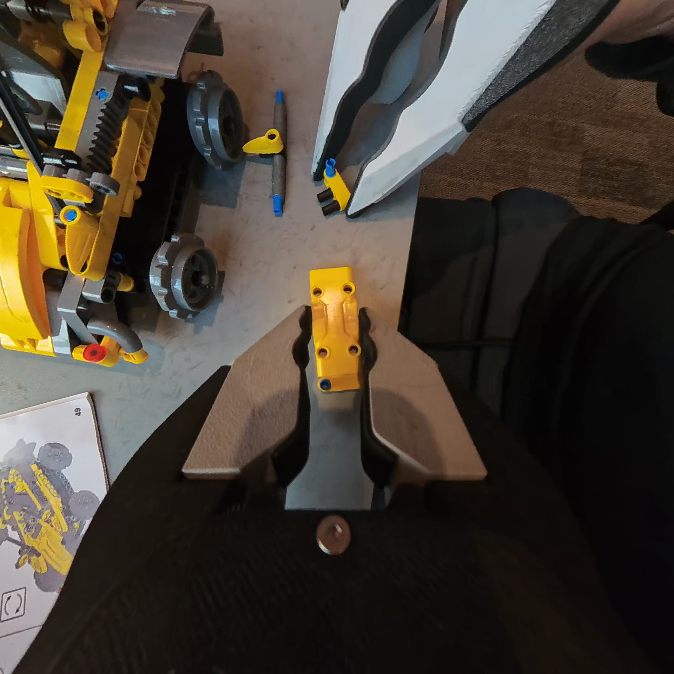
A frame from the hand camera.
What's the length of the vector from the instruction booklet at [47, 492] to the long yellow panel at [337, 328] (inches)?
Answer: approximately 6.6 inches
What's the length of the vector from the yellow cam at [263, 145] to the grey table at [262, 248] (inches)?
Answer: approximately 2.1 inches
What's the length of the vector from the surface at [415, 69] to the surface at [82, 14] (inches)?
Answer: approximately 5.9 inches
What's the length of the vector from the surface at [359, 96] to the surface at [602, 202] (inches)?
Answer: approximately 45.1 inches
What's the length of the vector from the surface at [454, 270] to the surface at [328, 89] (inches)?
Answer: approximately 7.2 inches
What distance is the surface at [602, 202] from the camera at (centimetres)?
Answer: approximately 87.8 centimetres
